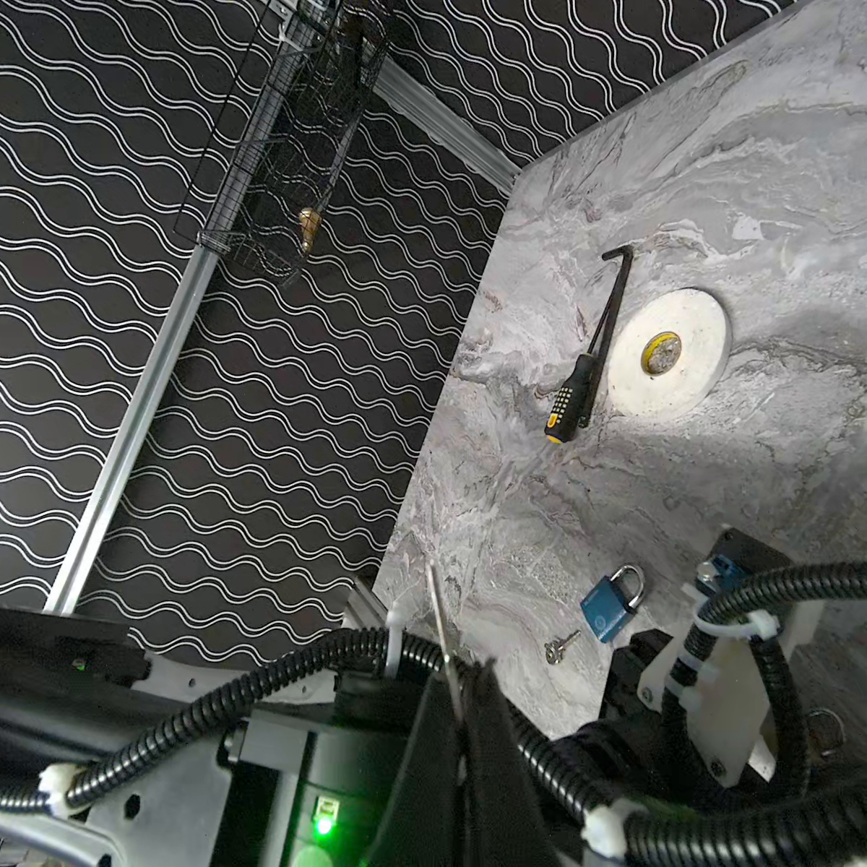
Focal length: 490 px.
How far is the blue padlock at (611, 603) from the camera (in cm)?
38.7
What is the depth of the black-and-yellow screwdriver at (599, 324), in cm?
52.3
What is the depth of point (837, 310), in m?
0.34
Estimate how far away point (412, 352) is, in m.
0.85
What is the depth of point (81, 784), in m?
0.17
